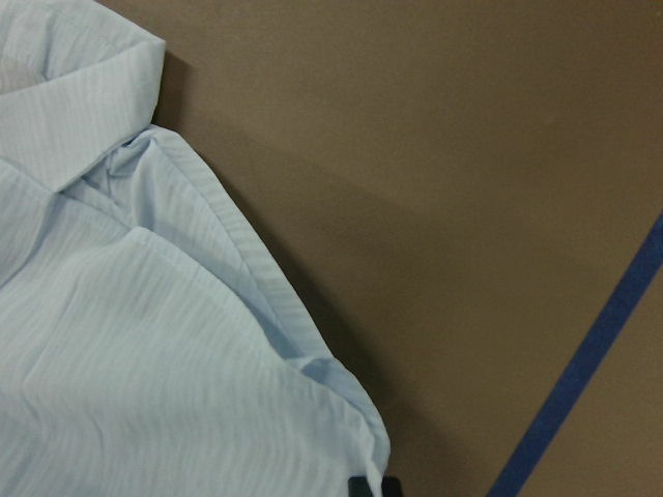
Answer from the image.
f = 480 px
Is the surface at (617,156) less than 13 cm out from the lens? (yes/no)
no
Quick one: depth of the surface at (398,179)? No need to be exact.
20 cm
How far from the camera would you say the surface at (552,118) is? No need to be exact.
19 cm
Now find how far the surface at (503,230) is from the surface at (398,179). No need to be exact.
5 cm
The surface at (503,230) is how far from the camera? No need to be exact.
20 cm
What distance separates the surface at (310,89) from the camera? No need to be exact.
21 cm
